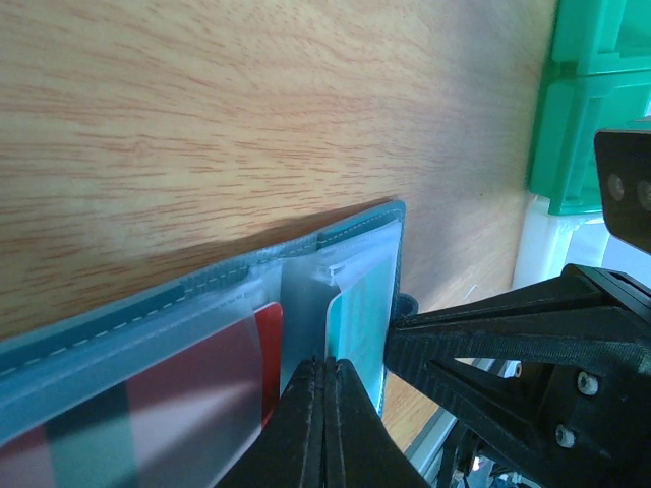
Which way the green two-compartment bin at (x=595, y=102) moves to reach the teal credit card at (x=364, y=305), left or right in the image: left.
If the red credit card at (x=265, y=341) were picked up and set down at the green two-compartment bin at (x=595, y=102), it would have traveled across the image to the right.
The vertical direction in the picture that takes the green two-compartment bin at (x=595, y=102) to the teal credit card at (x=364, y=305) is down.
Compared with the red credit card at (x=265, y=341), the green two-compartment bin at (x=595, y=102) is, in distance from the camera, farther.
